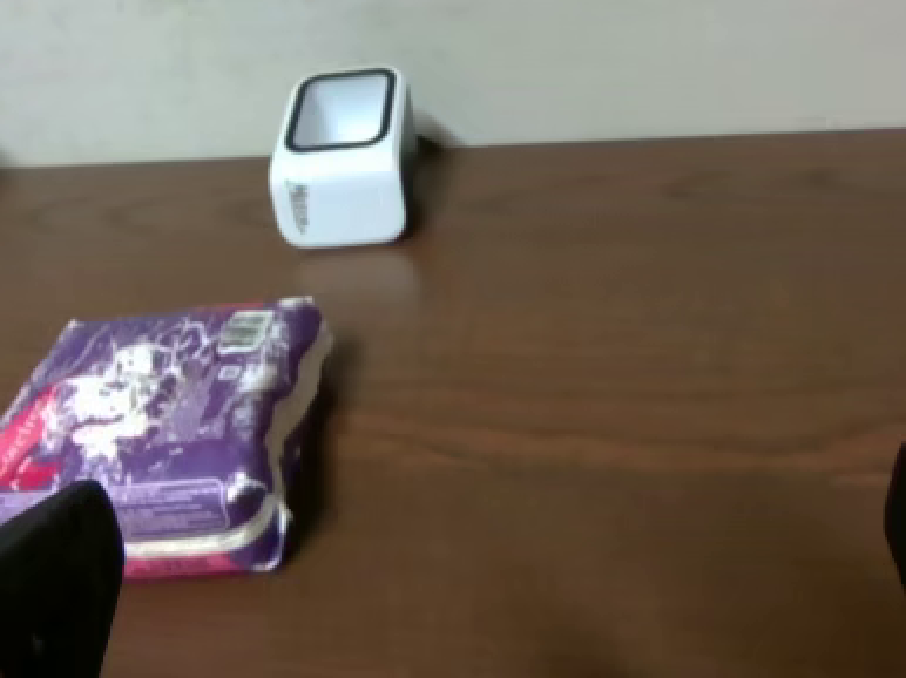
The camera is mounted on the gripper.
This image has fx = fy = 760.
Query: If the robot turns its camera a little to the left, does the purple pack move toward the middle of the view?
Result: yes
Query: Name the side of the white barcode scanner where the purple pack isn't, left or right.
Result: right
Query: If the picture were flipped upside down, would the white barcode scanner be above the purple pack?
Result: no
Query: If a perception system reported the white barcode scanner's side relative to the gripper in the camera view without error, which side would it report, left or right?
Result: left
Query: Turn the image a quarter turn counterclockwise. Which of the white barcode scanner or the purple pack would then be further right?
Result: the purple pack
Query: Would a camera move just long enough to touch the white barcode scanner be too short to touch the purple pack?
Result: no
